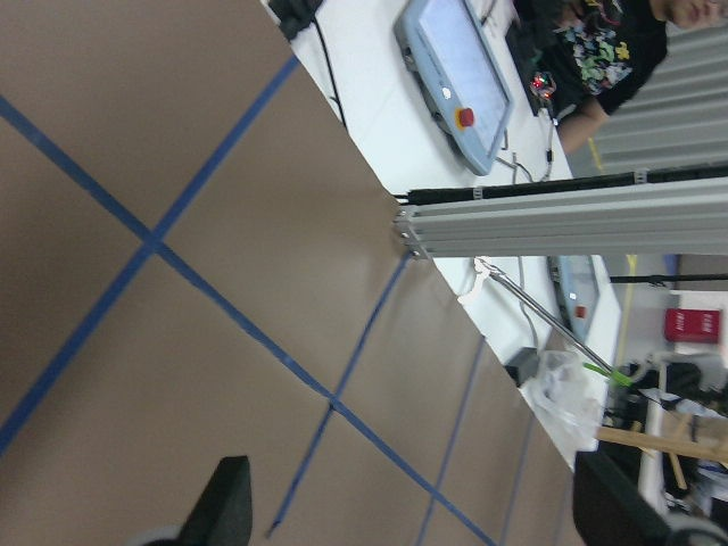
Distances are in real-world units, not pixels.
distance from the spot at (x=495, y=131) to the spot at (x=90, y=438): 84.2 centimetres
distance from the spot at (x=506, y=358) to the spot at (x=430, y=172): 39.5 centimetres
distance from the spot at (x=139, y=47) to the spot at (x=187, y=283): 17.8 centimetres
the spot at (x=430, y=172) z distance from camera: 83.2 centimetres
estimated depth of the spot at (x=139, y=47): 38.6 centimetres
depth to the spot at (x=187, y=283): 41.6 centimetres
